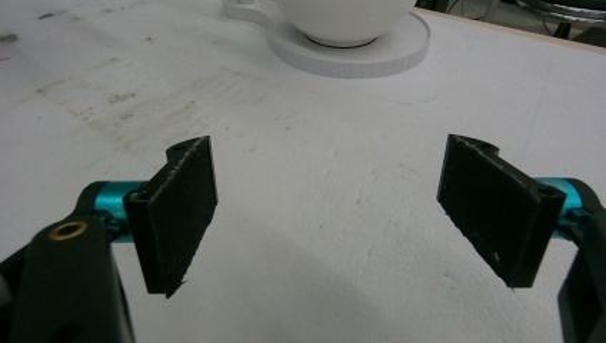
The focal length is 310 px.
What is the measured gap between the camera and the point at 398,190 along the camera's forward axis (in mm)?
186

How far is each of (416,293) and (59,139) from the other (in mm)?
253

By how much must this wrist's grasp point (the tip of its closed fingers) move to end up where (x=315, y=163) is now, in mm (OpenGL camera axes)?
(-1, 11, -90)

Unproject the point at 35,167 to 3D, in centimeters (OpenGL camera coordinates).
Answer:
(-17.4, 0.2, -20.1)

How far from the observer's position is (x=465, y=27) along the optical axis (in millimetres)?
353

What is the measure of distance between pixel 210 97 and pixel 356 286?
18.9 centimetres

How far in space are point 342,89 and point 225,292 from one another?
0.616ft

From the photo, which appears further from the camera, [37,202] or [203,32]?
[203,32]

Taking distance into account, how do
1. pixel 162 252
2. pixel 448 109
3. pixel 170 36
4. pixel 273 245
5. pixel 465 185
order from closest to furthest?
1. pixel 162 252
2. pixel 465 185
3. pixel 273 245
4. pixel 448 109
5. pixel 170 36

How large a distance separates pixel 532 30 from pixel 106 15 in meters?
2.218

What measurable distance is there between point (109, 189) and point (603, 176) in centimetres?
26.4

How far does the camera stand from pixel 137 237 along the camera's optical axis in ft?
0.239

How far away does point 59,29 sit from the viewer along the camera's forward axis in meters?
0.357

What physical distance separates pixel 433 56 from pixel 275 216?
240mm

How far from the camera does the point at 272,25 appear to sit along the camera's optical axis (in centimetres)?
32.7

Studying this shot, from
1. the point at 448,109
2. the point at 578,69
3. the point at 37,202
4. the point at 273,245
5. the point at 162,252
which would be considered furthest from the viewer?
the point at 578,69

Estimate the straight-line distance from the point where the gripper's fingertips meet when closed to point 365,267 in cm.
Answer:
6.1

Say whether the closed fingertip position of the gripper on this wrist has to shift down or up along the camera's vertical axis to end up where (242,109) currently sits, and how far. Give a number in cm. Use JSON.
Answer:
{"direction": "up", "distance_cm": 5.5}

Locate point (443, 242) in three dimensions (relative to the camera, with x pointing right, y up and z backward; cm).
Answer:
(7.4, -3.7, -16.1)

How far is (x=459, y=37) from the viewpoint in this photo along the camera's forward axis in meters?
0.335

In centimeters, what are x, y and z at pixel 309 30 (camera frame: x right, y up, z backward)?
(0.6, 12.5, -27.5)

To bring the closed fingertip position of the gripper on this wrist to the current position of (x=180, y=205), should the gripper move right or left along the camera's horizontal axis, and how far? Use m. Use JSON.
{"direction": "left", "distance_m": 0.042}

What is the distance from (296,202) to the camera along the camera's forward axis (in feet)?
0.591

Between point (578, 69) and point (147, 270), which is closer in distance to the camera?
point (147, 270)

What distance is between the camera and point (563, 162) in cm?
20.2

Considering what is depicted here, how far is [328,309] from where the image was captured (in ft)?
0.453

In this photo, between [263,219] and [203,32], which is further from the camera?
[203,32]
